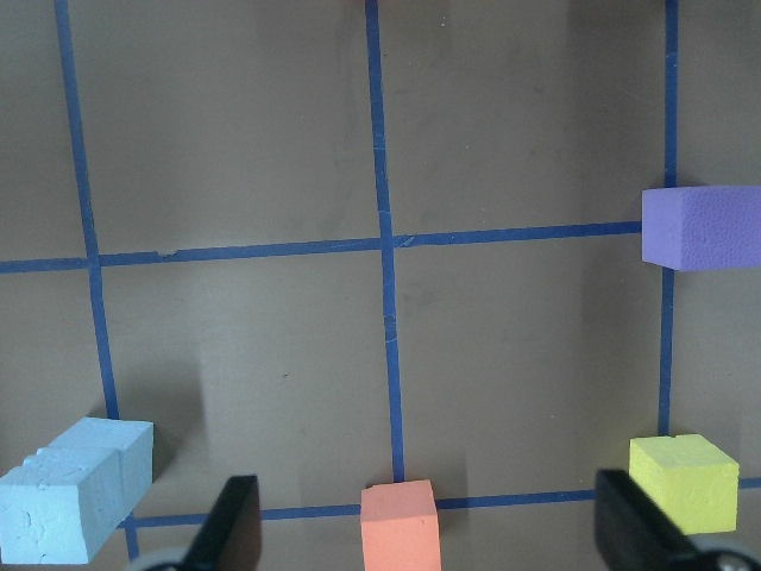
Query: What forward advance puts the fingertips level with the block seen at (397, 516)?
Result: 26.9 cm.
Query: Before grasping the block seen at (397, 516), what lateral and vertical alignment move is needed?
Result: Left: 0.1 cm / down: 15.9 cm.
